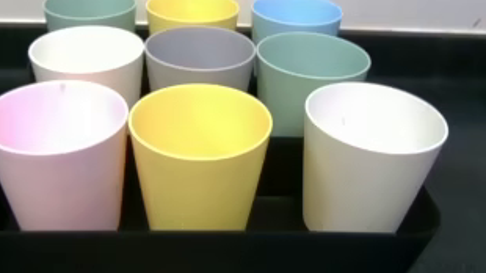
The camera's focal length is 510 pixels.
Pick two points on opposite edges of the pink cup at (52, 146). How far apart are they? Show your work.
Physical span ≈ 8.2 cm
Edge pixels: (52, 82), (52, 229)
Span in the image = 229 - 82 = 147 px
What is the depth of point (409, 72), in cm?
49.7
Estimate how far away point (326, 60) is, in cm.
36.3
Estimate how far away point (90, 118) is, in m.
0.287
